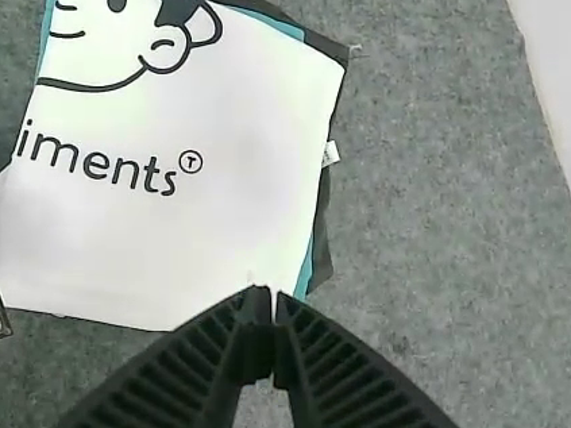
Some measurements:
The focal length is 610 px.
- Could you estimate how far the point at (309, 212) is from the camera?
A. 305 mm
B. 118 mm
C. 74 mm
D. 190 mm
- A.
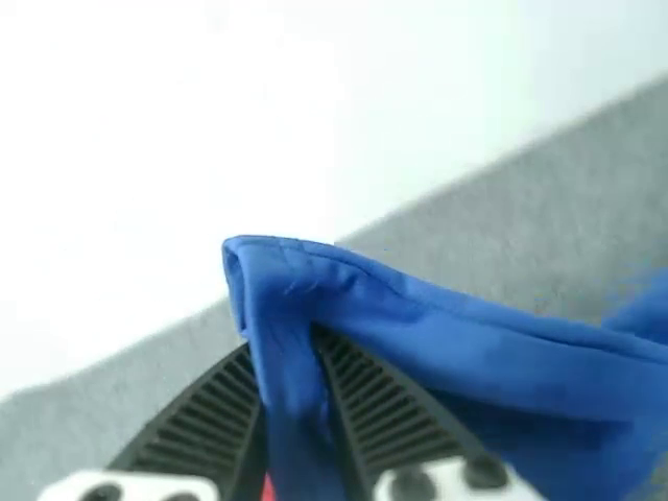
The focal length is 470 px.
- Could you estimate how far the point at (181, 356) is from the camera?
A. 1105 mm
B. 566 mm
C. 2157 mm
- B.
